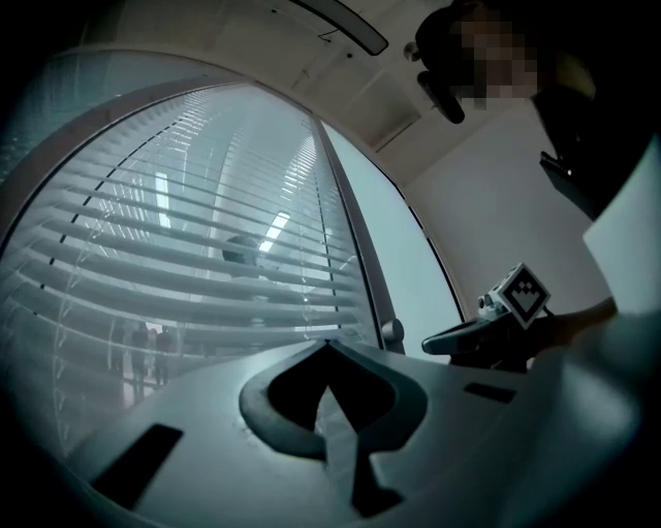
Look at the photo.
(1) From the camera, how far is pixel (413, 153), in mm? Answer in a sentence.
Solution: The range from the camera to pixel (413, 153) is 1574 mm.
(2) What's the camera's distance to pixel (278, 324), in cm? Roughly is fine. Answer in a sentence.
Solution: Relative to the camera, pixel (278, 324) sits at a depth of 17 cm.
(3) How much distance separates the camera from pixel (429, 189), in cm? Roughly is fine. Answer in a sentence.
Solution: Pixel (429, 189) is at a depth of 129 cm.
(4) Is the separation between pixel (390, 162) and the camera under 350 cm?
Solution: yes
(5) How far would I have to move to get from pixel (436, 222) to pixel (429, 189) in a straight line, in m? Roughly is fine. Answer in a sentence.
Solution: The distance separating pixel (436, 222) and pixel (429, 189) is roughly 0.38 m.
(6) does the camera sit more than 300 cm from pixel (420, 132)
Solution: no
